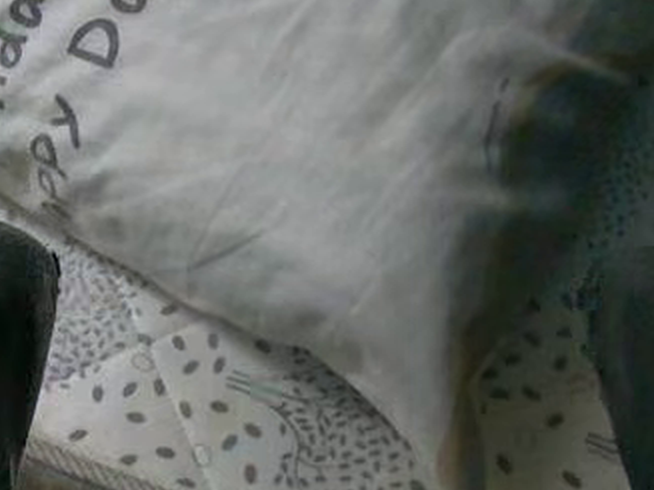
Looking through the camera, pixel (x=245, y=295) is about 11.9 inches away.
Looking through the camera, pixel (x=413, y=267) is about 10.9 inches away.
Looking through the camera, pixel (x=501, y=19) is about 11.9 inches away.
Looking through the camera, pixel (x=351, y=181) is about 11.0 inches away.
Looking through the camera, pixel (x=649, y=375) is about 3.6 inches away.
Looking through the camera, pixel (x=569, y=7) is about 12.5 inches away.
